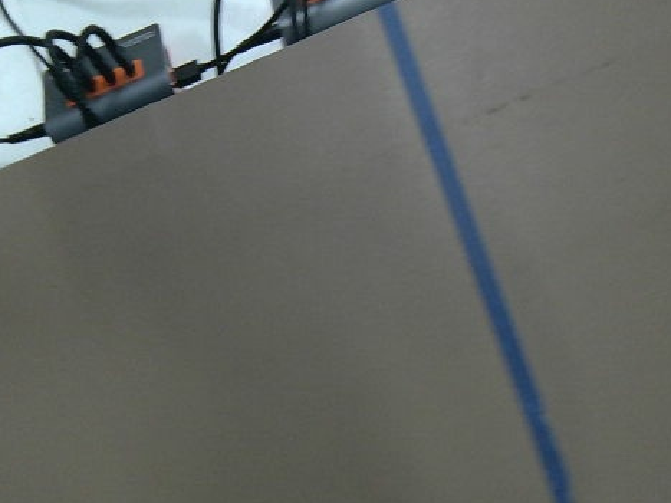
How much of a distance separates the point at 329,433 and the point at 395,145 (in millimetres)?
152

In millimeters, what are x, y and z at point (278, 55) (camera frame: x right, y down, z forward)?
(-32, -108, 373)

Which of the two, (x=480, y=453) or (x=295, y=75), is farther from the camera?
(x=295, y=75)

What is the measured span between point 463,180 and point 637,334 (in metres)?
0.113

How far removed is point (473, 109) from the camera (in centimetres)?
34.8

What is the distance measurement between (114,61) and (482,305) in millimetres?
261

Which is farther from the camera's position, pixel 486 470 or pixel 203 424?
pixel 203 424

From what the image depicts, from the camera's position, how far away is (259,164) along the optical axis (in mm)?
360

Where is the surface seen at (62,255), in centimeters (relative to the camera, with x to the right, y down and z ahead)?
(-14.8, 0.2, 36.7)

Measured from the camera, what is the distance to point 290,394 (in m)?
0.332

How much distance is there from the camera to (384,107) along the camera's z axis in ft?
1.169

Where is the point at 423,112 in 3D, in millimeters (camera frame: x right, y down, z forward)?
(46, -73, 352)

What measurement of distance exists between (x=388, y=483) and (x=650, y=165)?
20.3 cm

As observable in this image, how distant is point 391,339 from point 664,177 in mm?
157

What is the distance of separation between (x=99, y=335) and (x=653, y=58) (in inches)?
12.67

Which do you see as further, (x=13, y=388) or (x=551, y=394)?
(x=13, y=388)

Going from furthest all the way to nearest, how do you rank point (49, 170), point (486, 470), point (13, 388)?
point (49, 170) → point (13, 388) → point (486, 470)

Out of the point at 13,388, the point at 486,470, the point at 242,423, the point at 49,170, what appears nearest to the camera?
the point at 486,470

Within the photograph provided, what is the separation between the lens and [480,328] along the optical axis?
1.064 feet

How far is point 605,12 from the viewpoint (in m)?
0.348

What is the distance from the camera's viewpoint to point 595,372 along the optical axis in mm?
311

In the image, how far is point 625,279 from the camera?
0.318 meters

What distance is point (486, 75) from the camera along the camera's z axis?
35.1 centimetres
